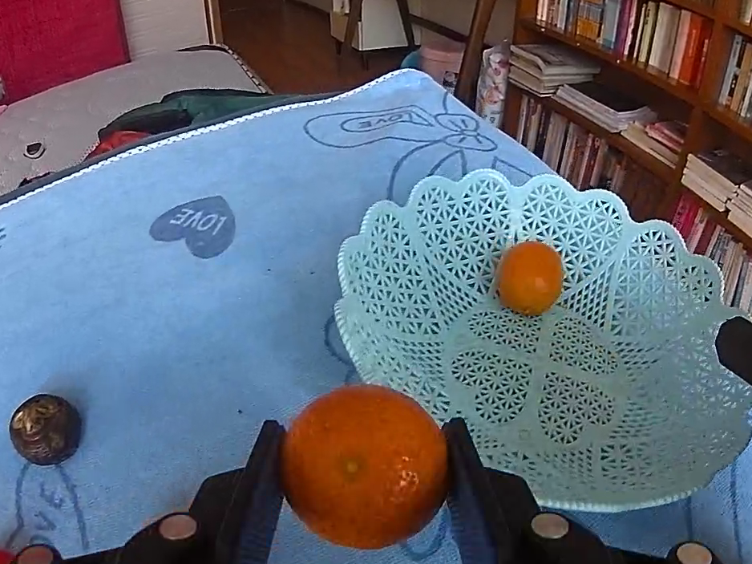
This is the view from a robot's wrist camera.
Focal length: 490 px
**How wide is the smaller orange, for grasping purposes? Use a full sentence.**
The breadth of the smaller orange is about 4.0 cm.

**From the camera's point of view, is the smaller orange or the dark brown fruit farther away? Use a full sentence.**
Measured from the camera, the farther of the dark brown fruit and the smaller orange is the smaller orange.

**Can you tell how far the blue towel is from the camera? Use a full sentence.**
The estimated depth of the blue towel from the camera is 29.1 cm.

